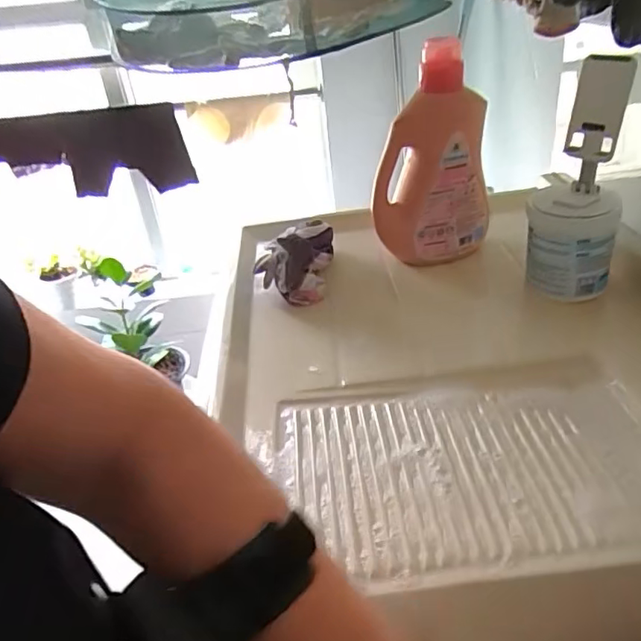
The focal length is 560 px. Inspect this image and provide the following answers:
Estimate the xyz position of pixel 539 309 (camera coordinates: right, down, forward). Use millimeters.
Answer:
(285, -15, 717)

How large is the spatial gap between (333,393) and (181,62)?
1.950 feet

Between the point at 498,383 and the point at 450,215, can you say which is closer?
the point at 498,383

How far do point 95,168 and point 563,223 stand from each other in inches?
61.85

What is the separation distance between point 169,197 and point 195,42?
3.557 feet

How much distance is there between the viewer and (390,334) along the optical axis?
76.0cm

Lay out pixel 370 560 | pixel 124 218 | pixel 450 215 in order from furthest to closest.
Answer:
1. pixel 124 218
2. pixel 450 215
3. pixel 370 560

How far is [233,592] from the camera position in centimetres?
27.0

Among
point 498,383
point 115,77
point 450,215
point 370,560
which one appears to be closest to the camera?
point 370,560

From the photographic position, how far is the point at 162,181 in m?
1.847

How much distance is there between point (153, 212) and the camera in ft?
6.222

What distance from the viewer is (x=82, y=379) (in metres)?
0.286

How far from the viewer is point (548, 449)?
533 millimetres

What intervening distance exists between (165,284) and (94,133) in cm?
55.4

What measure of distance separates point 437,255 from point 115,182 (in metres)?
1.358

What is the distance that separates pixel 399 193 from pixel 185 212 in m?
1.307

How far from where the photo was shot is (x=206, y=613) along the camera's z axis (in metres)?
0.263

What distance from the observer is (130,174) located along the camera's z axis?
6.045ft

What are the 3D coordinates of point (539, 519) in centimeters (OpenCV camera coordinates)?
(18.5, 16.7, 46.8)

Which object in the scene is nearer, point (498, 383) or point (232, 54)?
point (498, 383)

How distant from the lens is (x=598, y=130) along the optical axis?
651 millimetres

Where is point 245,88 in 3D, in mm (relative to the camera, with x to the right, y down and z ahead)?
(-231, -727, 1771)

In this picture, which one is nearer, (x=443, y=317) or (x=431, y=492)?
(x=431, y=492)
